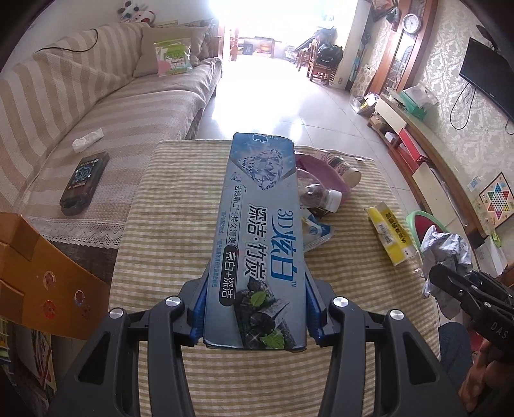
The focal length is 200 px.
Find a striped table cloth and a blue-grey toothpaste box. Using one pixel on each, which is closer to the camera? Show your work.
Striped table cloth: pixel (166, 241), depth ≈ 25.8 cm
Blue-grey toothpaste box: pixel (256, 290), depth ≈ 8.8 cm
Compare the depths: 8.8 < 25.8
Closer: blue-grey toothpaste box
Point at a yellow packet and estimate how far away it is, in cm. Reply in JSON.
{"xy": [397, 242], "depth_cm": 27.3}
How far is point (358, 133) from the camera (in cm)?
152.0
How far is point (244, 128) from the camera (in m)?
1.253
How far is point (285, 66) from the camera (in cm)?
273.9
